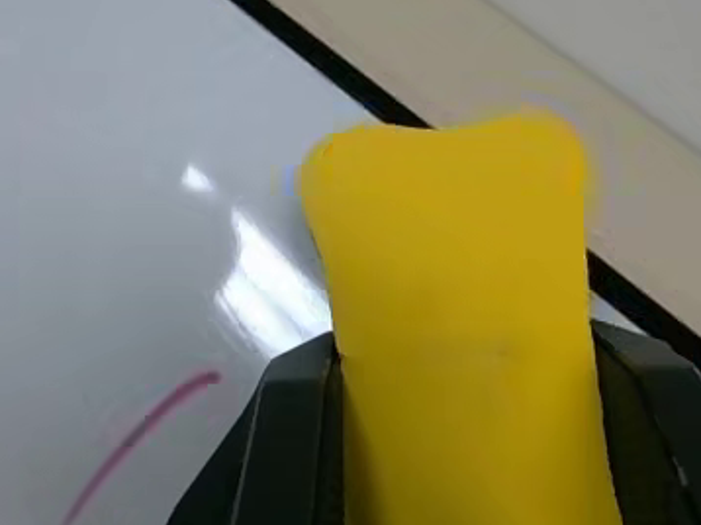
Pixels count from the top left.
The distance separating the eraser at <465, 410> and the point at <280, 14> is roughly eight centimetres.
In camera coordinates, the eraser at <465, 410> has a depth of eight centimetres.
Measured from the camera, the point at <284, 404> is eight centimetres away.
